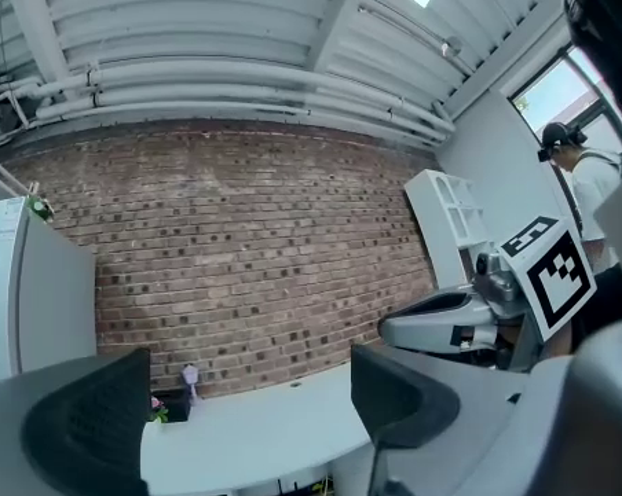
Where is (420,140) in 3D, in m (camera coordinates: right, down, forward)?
(1.346, -1.250, 2.300)

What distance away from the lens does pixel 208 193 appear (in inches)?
43.73

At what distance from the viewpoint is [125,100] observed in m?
0.813

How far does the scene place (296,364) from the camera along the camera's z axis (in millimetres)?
1040

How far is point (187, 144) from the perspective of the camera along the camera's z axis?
1.147 m

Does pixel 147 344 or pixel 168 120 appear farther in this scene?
pixel 168 120

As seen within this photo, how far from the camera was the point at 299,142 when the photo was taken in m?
1.568

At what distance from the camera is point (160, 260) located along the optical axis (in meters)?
0.886

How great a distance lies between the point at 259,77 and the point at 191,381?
1868 millimetres

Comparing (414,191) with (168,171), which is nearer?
(168,171)

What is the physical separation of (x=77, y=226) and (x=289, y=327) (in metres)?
1.351

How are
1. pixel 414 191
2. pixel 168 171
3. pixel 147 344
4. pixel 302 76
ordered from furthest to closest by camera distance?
pixel 414 191 → pixel 302 76 → pixel 168 171 → pixel 147 344

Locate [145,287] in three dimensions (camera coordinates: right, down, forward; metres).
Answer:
(-0.810, 0.205, 0.813)

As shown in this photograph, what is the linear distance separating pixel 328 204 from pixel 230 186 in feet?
2.225

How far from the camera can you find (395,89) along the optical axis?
6.402ft

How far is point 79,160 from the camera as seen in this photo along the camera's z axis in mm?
773

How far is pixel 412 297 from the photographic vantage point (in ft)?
5.145

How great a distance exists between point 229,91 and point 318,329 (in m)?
1.609

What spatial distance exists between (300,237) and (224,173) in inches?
24.79

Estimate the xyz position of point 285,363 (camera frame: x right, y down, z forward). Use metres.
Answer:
(-0.113, 0.612, 1.016)

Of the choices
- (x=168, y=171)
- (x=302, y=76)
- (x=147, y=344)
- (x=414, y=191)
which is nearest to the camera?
(x=147, y=344)

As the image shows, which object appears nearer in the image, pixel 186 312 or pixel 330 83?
pixel 186 312

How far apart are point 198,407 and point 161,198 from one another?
1120mm
